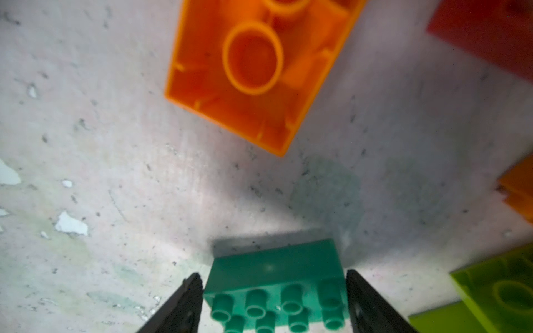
Distance between end-effector fingertips and the green brick @ (284, 286)? In cm, please. A rough figure will do.
2
